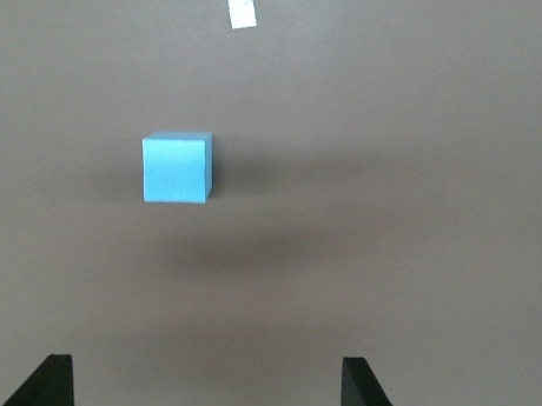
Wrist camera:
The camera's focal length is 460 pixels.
1. Which is closer to where the photo was taken from, the spot at <312, 126> or the spot at <1, 378>? Use a full sentence.
Of the spot at <312, 126> and the spot at <1, 378>, the shallower in depth is the spot at <312, 126>.
2. What distance is the spot at <127, 263> from the camera at? Report lengths in millimetres. Tell me briefly.
The camera depth at the spot at <127, 263> is 514 mm.
3. Along the viewing direction, how far away is the spot at <372, 73>? Report lengths in millimetres. Use a full sentence.
From the viewpoint of this photo, the spot at <372, 73> is 464 mm away.
4. Which has more distance from the camera: the spot at <253, 373> or the spot at <388, 65>? Use a full sentence.
Of the spot at <388, 65> and the spot at <253, 373>, the one farther from the camera is the spot at <253, 373>.
5. Compute the norm of the vector from the spot at <372, 73> to the spot at <506, 260>. Report lengths in millimetres. Use a full sentence.
A straight line from the spot at <372, 73> to the spot at <506, 260> would be 260 mm long.
6. How far away does the spot at <506, 260> sit from the point where this was shot? Report lengths in millimetres. Use a full sentence.
The spot at <506, 260> lies at roughly 529 mm from the camera.
7. What's the straight distance from the spot at <1, 378> over to the spot at <253, 373>? Report lengths in millimetres. Use a full sentence.
Going straight from the spot at <1, 378> to the spot at <253, 373> covers 319 mm.
8. What's the as-the-crow-flies distance from the spot at <388, 65> to the spot at <127, 263>? Report lengths in millimetres. Use a full sentence.
The distance of the spot at <388, 65> from the spot at <127, 263> is about 353 mm.
